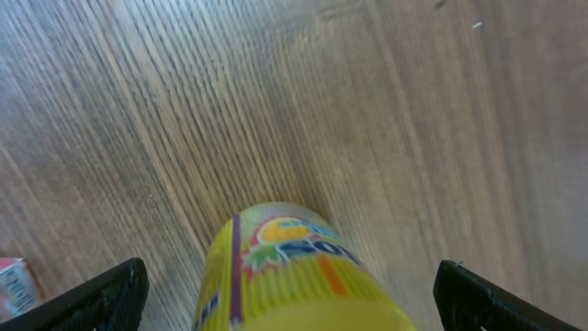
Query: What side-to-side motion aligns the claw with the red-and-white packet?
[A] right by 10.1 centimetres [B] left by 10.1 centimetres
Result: [B]
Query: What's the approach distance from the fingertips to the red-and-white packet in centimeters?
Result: 0.8 centimetres
